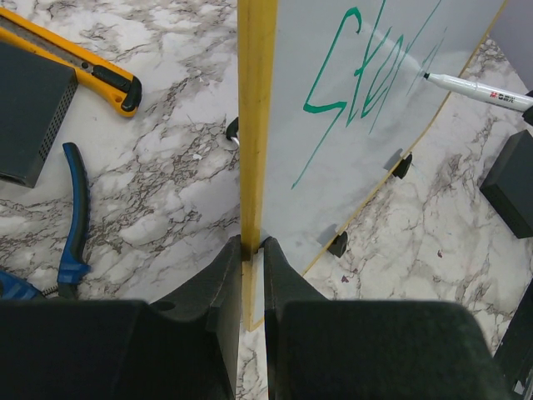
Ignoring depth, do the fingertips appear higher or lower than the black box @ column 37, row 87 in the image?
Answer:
lower
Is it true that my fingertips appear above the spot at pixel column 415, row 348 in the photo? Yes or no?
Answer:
yes
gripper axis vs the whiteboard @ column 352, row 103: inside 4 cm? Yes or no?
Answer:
no
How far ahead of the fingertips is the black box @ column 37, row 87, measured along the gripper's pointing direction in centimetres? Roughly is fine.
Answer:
15
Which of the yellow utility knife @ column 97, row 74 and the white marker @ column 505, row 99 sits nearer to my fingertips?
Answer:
white marker
